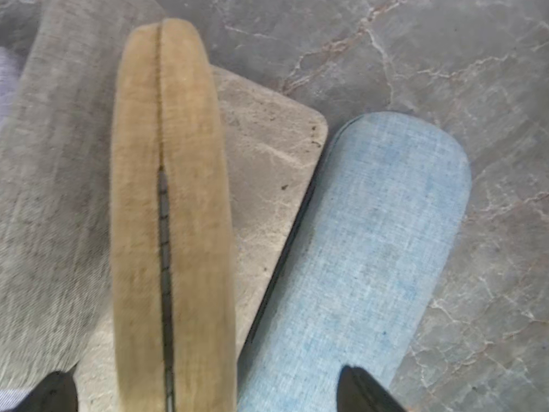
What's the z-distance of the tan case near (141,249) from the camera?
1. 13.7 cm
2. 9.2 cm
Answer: 2
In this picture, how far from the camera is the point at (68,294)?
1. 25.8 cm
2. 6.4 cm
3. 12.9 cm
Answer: 3
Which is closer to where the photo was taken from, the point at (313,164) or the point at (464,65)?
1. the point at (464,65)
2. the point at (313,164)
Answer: 2
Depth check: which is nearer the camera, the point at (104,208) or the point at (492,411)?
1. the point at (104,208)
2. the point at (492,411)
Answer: 1
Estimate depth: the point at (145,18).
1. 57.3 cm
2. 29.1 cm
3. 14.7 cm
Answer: 3
